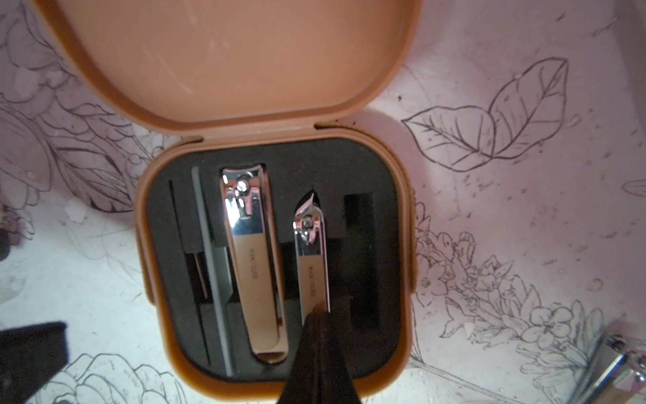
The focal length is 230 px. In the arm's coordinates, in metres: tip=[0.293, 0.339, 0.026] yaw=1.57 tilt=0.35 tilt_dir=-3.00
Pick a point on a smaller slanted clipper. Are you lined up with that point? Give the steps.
Smaller slanted clipper: pixel (309, 245)
Going straight down, the gripper lands at: (321, 303)
Error right in the picture ≈ -0.004 m
Error up in the picture ≈ 0.033 m
Picture right, in the arm's axes = (cos(yaw), sin(yaw)) = (cos(1.57), sin(1.57)) = (0.001, 1.000)
Picture up, in the arm's axes = (-sin(yaw), cos(yaw)) = (-1.000, 0.001)
Move = error right × picture right + error up × picture up = -0.004 × (0.001, 1.000) + 0.033 × (-1.000, 0.001) = (-0.033, -0.004) m
New position = tip + move = (0.293, 0.339) + (-0.033, -0.004) = (0.260, 0.335) m
Length of the move = √((-0.033)² + (-0.004)²) = 0.033 m
Lined up (within 0.02 m)? 0.033 ≥ 0.02, so no
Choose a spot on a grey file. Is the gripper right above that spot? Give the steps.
Grey file: pixel (210, 262)
Going straight down, the gripper lands at: (321, 303)
Error right in the picture ≈ -0.045 m
Error up in the picture ≈ 0.026 m
Picture right, in the arm's axes = (cos(yaw), sin(yaw)) = (cos(1.57), sin(1.57)) = (0.001, 1.000)
Picture up, in the arm's axes = (-sin(yaw), cos(yaw)) = (-1.000, 0.001)
Move = error right × picture right + error up × picture up = -0.045 × (0.001, 1.000) + 0.026 × (-1.000, 0.001) = (-0.026, -0.045) m
New position = tip + move = (0.293, 0.339) + (-0.026, -0.045) = (0.267, 0.294) m
Length of the move = √((-0.026)² + (-0.045)²) = 0.052 m
Lined up (within 0.02 m)? 0.052 ≥ 0.02, so no
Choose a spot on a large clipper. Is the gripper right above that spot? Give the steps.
Large clipper: pixel (252, 252)
Going straight down, the gripper lands at: (321, 303)
Error right in the picture ≈ -0.027 m
Error up in the picture ≈ 0.030 m
Picture right, in the arm's axes = (cos(yaw), sin(yaw)) = (cos(1.57), sin(1.57)) = (0.001, 1.000)
Picture up, in the arm's axes = (-sin(yaw), cos(yaw)) = (-1.000, 0.001)
Move = error right × picture right + error up × picture up = -0.027 × (0.001, 1.000) + 0.030 × (-1.000, 0.001) = (-0.030, -0.027) m
New position = tip + move = (0.293, 0.339) + (-0.030, -0.027) = (0.263, 0.312) m
Length of the move = √((-0.030)² + (-0.027)²) = 0.040 m
Lined up (within 0.02 m)? 0.040 ≥ 0.02, so no
